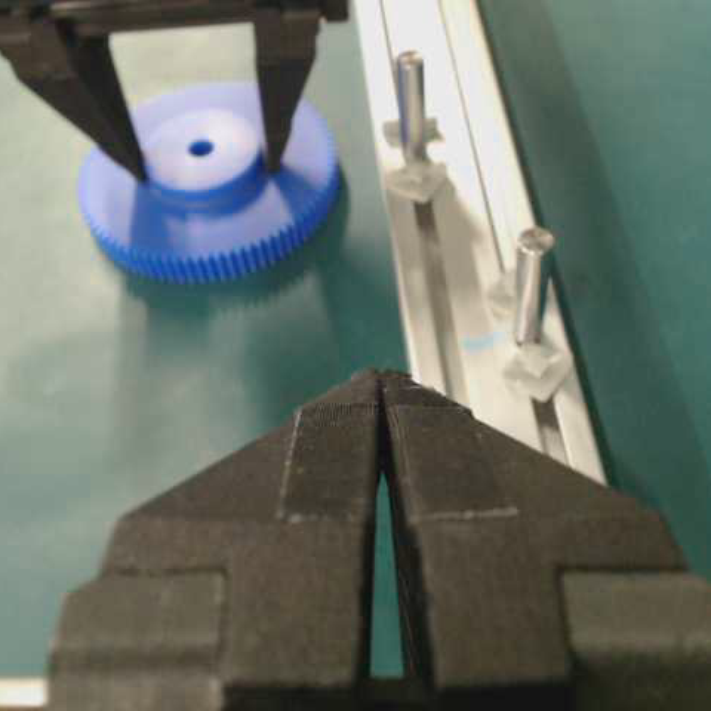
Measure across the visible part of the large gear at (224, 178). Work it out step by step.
Real size ≈ 12.8 cm
Edges: (88, 224), (334, 142)
Size in pixels = √((334 - 88)² + (224 - 142)²) = 259 px
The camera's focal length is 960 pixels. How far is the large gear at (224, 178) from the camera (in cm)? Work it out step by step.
Distance = focal length × real size / size in pixels = 960 × 12.8 / 259 = 47.4 cm
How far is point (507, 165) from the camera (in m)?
0.459
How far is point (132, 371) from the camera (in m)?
0.430
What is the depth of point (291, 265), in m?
0.458
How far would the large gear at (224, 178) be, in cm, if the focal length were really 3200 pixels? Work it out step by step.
Distance = focal length × real size / size in pixels = 3200 × 12.8 / 259 = 158.1 cm
